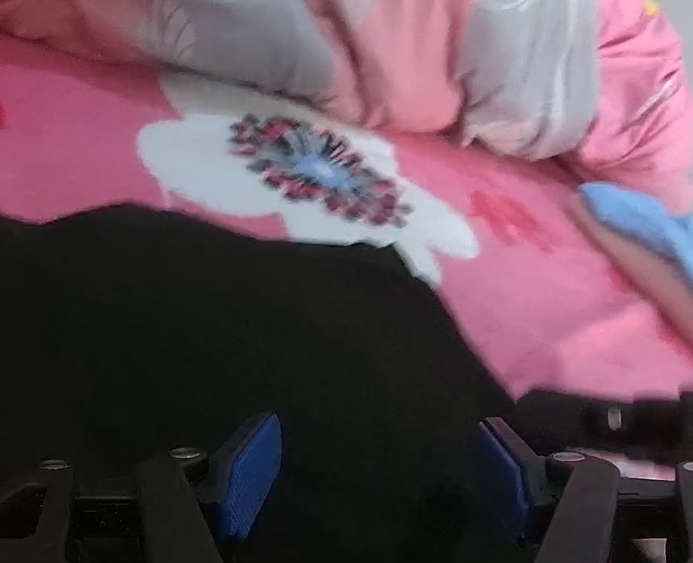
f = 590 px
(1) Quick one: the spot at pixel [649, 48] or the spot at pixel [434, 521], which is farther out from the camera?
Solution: The spot at pixel [649, 48]
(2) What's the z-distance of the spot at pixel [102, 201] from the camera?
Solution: 257mm
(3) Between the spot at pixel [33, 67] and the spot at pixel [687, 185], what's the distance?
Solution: 800mm
